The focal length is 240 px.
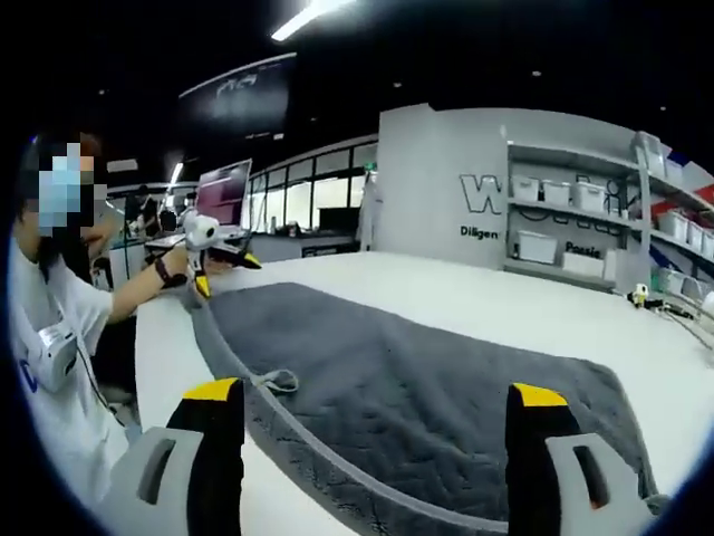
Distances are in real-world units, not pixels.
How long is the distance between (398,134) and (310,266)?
8.485 feet

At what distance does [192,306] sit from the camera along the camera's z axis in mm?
382

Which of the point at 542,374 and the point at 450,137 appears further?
the point at 450,137

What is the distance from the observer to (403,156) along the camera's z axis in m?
2.692

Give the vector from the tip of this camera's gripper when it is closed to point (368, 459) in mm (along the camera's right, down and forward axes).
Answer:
(-13, 70, 2)

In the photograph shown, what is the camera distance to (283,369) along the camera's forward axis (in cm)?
23.6

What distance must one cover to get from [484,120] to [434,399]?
3.019m

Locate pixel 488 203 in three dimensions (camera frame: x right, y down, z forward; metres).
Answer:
(1.302, -0.837, 2.296)

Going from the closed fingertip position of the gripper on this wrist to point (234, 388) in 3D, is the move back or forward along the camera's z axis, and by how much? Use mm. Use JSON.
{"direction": "back", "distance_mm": 46}

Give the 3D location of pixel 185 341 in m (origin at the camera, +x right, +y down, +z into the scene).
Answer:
(-0.268, 0.090, 0.257)

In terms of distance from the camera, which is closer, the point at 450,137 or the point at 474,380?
the point at 474,380

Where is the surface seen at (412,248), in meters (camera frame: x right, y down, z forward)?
(0.507, -0.375, 2.835)

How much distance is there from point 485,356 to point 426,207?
2.649 m

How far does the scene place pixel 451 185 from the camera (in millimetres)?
2489

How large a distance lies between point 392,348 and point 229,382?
0.766ft

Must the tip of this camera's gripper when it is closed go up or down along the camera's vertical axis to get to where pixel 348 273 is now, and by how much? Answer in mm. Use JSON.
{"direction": "up", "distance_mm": 77}

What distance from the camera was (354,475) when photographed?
11.6cm

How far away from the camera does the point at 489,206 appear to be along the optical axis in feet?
7.534

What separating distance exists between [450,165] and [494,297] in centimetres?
240.1

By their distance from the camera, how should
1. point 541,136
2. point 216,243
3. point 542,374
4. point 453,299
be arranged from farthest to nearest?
point 541,136
point 453,299
point 216,243
point 542,374

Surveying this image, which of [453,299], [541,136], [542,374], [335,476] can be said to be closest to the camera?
[335,476]

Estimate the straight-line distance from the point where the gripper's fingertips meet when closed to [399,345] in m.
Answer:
0.179

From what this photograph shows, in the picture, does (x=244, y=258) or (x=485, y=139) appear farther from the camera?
(x=485, y=139)

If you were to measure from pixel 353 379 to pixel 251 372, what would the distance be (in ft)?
0.365

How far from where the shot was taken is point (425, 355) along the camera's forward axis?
278 millimetres

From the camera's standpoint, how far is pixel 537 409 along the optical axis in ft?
0.211

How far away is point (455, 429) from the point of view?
0.156 meters
